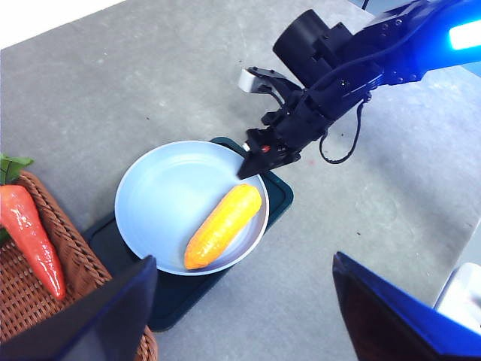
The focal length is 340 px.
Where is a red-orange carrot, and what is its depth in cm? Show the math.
Position in the image: (30, 233)
Edges: (5, 186), (54, 298)
Span in the image = √((54 - 5)² + (298 - 186)²) = 122 px
Actual span ≈ 13.6 cm
Depth = focal length × actual span / span in the image = 340 × 13.6 / 122 = 37.9 cm
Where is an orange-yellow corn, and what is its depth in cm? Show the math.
Position in the image: (222, 226)
Edges: (188, 268), (254, 187)
Span in the image = √((254 - 188)² + (268 - 187)²) = 104 px
Actual span ≈ 14.2 cm
Depth = focal length × actual span / span in the image = 340 × 14.2 / 104 = 46.4 cm
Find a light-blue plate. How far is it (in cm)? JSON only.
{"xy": [161, 195], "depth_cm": 49.1}
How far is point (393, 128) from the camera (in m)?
0.633
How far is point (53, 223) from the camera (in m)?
0.388
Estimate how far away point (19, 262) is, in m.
0.405
